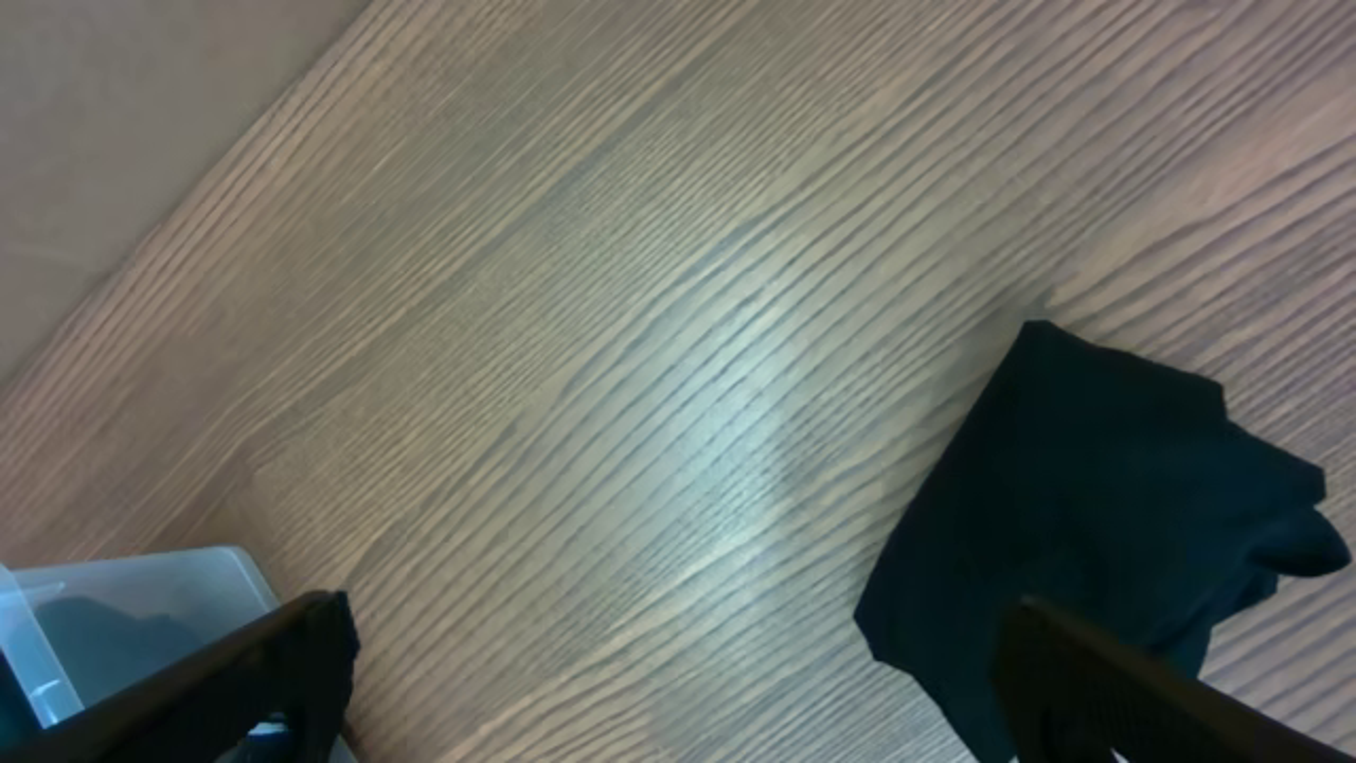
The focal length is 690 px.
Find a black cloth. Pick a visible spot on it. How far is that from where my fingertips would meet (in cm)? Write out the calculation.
Where the fingertips would meet: pixel (670, 631), depth ≈ 9.5 cm
Black cloth: pixel (1109, 505), depth ≈ 28.2 cm
Ahead = object depth - fingertip depth = 28.2 - 9.5 = 18.7 cm
Right of the fingertips ≈ 18.1 cm
Down from the fingertips ≈ 1.8 cm
Straight-line distance = √(ahead² + right² + down²) = √(18.7² + 18.1² + 1.8²) = 26.1 cm
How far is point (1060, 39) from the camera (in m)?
0.323
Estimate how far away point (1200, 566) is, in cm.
26.8
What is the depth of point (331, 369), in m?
0.408
